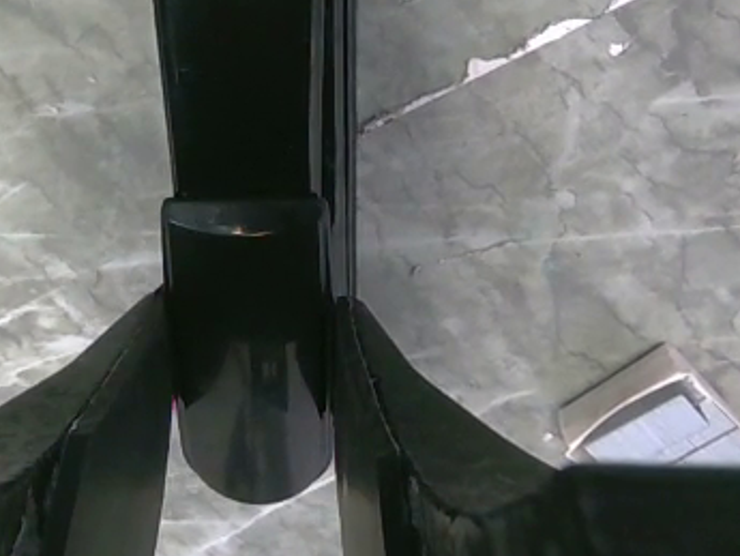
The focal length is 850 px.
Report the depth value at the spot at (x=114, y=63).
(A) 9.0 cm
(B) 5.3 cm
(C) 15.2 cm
C
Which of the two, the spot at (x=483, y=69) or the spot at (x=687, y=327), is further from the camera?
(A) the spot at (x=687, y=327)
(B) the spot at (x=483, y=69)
A
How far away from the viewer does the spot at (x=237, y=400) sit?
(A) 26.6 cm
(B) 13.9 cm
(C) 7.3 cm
B
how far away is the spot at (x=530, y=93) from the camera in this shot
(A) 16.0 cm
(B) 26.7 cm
A
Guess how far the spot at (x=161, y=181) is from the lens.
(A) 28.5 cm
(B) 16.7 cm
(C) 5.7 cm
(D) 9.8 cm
B
